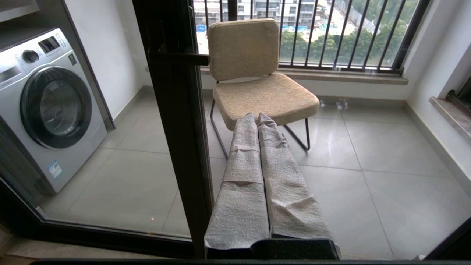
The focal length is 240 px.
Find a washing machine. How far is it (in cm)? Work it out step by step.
Location: (49, 112)
Opposite edges: (14, 29), (75, 172)
Size in the image = √((75 − 14)² + (172 − 29)²) = 155 px
Actual size ≈ 83.7 cm
Distance = focal length × actual size ÷ size in the image = 240 × 83.7 ÷ 155 = 129.6 cm
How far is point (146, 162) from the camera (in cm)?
165.7
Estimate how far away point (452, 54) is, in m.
1.639
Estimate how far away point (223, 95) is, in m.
1.586
